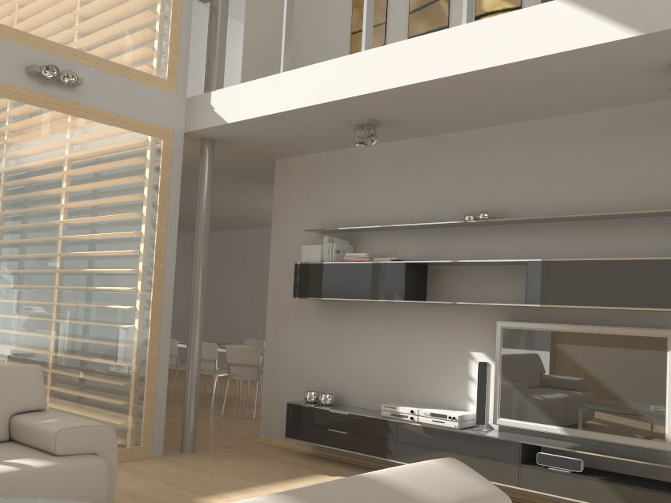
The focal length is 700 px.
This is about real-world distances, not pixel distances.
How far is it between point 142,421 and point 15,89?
2.66 m

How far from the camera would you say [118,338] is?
18.1 feet

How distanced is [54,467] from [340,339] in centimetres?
295

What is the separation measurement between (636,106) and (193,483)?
13.0 feet

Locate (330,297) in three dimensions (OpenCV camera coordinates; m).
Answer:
(-0.04, 0.38, 5.80)

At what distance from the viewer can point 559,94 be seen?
14.6ft

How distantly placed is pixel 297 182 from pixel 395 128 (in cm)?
145

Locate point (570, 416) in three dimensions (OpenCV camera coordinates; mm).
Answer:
(1546, 1087, 4540)

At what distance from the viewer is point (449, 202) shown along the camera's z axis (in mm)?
5466

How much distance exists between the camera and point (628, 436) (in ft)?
14.0

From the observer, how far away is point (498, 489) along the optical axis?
6.12 feet

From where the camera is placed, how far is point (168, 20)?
594 centimetres

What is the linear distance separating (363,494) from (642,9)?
118 inches

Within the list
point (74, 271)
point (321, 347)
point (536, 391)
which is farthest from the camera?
point (321, 347)

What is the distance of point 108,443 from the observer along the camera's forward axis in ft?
12.7

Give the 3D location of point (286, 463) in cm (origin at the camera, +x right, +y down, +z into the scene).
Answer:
(-40, 173, 567)

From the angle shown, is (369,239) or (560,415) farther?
(369,239)

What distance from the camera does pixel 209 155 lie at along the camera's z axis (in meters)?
6.15

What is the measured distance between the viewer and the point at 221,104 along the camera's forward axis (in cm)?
572

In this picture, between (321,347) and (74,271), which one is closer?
(74,271)

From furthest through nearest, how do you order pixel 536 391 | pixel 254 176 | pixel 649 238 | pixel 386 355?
pixel 254 176, pixel 386 355, pixel 536 391, pixel 649 238

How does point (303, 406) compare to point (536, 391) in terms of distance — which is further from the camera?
point (303, 406)

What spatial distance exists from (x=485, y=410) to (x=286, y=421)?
1870mm
